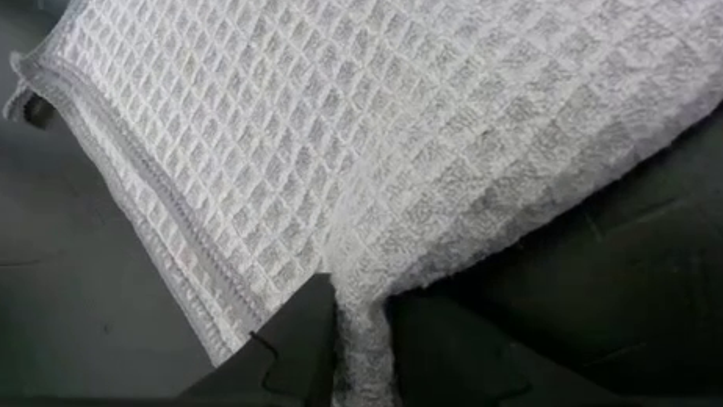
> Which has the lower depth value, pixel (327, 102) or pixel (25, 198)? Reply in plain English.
In the comparison between pixel (327, 102) and pixel (25, 198), the closer to the camera is pixel (327, 102).
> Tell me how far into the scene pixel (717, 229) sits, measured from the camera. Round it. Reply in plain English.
The picture puts pixel (717, 229) at a depth of 0.09 m.
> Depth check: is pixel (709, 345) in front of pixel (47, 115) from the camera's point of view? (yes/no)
yes
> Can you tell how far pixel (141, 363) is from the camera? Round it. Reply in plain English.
Pixel (141, 363) has a depth from the camera of 0.16 m.
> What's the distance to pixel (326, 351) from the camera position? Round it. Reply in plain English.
The picture puts pixel (326, 351) at a depth of 0.08 m.
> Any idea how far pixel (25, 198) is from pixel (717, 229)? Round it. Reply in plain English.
The direct distance between pixel (25, 198) and pixel (717, 229) works out to 0.24 m.
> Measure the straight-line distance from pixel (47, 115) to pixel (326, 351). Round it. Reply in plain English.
Pixel (47, 115) and pixel (326, 351) are 0.19 m apart.
